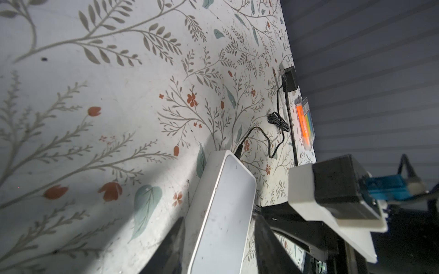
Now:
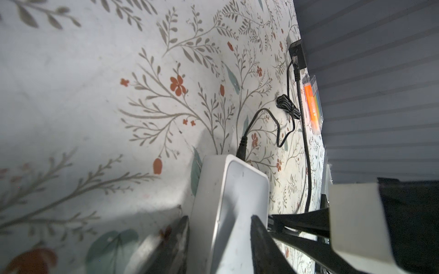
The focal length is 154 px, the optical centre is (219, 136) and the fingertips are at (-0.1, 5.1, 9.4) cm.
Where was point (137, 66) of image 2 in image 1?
[168, 87]
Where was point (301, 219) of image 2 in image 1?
[280, 207]
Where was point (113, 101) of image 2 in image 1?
[154, 107]
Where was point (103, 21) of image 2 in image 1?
[152, 60]
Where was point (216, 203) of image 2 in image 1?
[216, 178]
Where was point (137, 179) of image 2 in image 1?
[164, 156]
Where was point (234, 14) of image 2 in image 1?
[234, 50]
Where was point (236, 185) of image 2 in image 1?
[230, 172]
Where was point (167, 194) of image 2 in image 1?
[181, 170]
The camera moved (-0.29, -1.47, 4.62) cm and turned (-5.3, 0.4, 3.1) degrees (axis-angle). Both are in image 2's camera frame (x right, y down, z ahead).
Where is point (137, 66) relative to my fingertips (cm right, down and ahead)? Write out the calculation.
Match in image 1: (168, 87)
Lens distortion: small
Without the rotation = (168, 87) rotated by (5.3, -0.4, -3.1) degrees = (162, 74)
Disparity in x = 162 − 137 = 25 px
Pixels from centre = 162 − 219 = -57 px
Depth = (focal length × move right − pixels from centre × move ahead) / disparity = (154 × (-0.29) − (-57) × 4.62) / 25 = (-44.66 − (-263.34)) / 25 = 218.68 / 25 = 8.7 cm
Right of the camera ≈ -4.7 cm
Down from the camera ≈ -3.7 cm
Offset = (right, down, depth) − fingertips = (-4.7, -3.7, 8.7) − (-0.1, 5.1, 9.4) = (-4.6, -8.8, -0.7) cm
Between the fingers? no
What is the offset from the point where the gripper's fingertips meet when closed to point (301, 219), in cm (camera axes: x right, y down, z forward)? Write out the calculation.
Match in image 1: (280, 207)
Lens distortion: small
Without the rotation = (280, 207) rotated by (5.3, -0.4, -3.1) degrees = (280, 187)
Disparity in y = 187 − 219 = -32 px
Pixels from centre = 187 − 136 = 51 px
Depth = (focal length × move down − pixels from centre × move ahead) / disparity = (154 × (-1.47) − 51 × 4.62) / (-32) = (-226.38 − 235.62) / (-32) = -462 / (-32) = 14.4 cm
Right of the camera ≈ 7.7 cm
Down from the camera ≈ 7.2 cm
Offset = (right, down, depth) − fingertips = (7.7, 7.2, 14.4) − (-0.1, 5.1, 9.4) = (7.8, 2.1, 5.0) cm
Between the fingers? no
